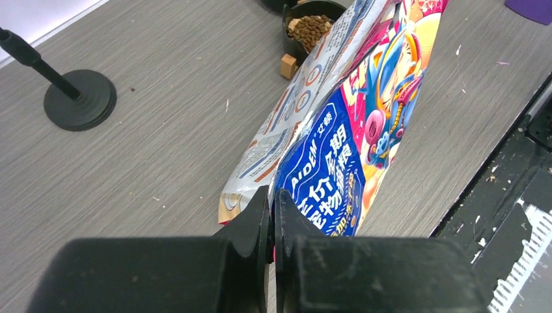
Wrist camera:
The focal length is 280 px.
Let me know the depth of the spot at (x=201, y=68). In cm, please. It's about 49.8 cm away.
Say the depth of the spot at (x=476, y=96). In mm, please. The spot at (x=476, y=96) sits about 500 mm away.
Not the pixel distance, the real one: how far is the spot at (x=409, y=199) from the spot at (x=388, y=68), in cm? It comes to 27.0 cm.
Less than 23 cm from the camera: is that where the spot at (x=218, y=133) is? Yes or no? no
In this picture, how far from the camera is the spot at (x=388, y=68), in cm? The spot at (x=388, y=68) sits about 23.6 cm away.
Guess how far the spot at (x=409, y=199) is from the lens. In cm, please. 43.6 cm from the camera.
